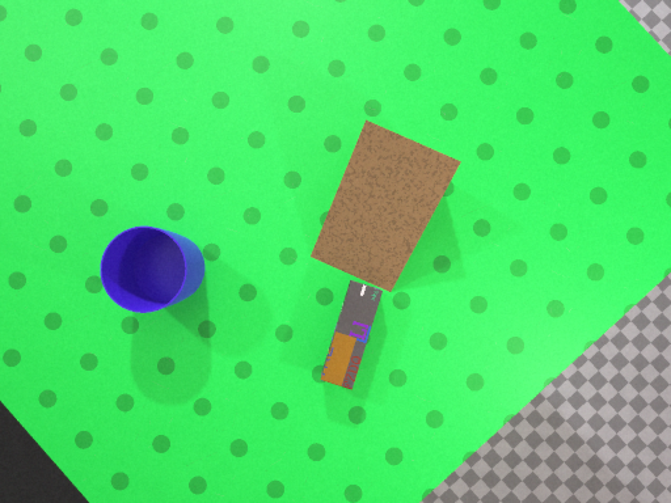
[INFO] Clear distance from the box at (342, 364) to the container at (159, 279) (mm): 135
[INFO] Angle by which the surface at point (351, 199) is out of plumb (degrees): 64
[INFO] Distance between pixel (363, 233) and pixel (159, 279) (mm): 201
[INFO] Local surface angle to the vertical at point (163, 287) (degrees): 90
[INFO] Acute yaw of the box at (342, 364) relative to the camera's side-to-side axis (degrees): 73
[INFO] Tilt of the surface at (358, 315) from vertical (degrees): 90
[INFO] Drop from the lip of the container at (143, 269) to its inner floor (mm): 46
